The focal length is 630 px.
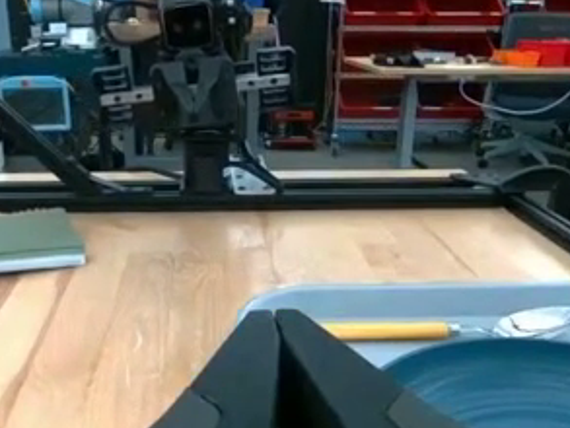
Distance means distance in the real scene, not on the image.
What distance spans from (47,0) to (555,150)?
2919mm

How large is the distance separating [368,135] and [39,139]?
3.422 metres

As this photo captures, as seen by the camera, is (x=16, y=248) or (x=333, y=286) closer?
(x=333, y=286)

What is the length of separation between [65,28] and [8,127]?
197.7 cm

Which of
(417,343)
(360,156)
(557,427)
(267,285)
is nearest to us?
(557,427)

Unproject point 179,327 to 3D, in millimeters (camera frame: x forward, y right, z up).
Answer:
(465, -80, -86)

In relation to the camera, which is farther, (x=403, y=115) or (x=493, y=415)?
(x=403, y=115)

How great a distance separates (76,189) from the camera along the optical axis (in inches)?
28.03

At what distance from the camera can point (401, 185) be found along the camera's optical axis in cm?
79.4

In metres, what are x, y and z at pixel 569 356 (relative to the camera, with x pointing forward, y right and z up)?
(0.400, 0.170, -0.087)

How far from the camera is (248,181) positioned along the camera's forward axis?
0.766m

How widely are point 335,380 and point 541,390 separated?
0.355 m

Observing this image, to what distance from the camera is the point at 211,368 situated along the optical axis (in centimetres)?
8.0

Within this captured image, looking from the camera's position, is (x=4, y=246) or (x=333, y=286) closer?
(x=333, y=286)

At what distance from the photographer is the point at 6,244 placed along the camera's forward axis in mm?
562

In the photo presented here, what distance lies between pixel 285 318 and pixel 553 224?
0.647m

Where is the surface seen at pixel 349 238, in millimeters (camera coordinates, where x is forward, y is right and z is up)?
(661, 64, -25)

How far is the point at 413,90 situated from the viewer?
10.866 feet

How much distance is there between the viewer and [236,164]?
0.759 meters

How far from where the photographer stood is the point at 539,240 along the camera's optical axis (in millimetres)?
678

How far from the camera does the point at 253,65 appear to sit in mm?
565

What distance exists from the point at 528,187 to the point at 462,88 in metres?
3.300

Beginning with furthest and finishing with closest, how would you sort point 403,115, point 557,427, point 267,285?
1. point 403,115
2. point 267,285
3. point 557,427
